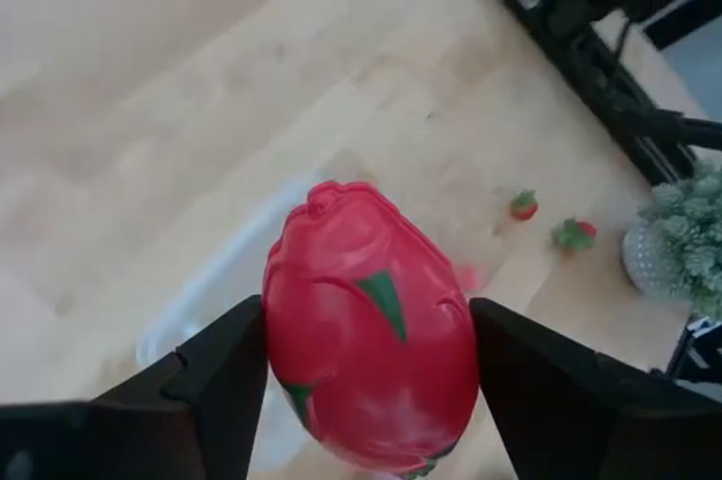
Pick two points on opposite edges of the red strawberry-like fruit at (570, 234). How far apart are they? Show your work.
Real span ≈ 4.2 cm
Opposite edges: (553, 230), (594, 240)
Span in the image = √((594 - 553)² + (240 - 230)²) = 42 px
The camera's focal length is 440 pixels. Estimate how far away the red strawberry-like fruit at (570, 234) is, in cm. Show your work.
Distance = focal length × real span / span in the image = 440 × 4.2 / 42 = 44.0 cm
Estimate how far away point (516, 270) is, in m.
0.427
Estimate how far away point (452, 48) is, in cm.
45.7
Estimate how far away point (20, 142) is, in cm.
29.7
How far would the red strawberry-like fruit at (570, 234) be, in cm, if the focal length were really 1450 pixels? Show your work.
Distance = focal length × real span / span in the image = 1450 × 4.2 / 42 = 145.0 cm
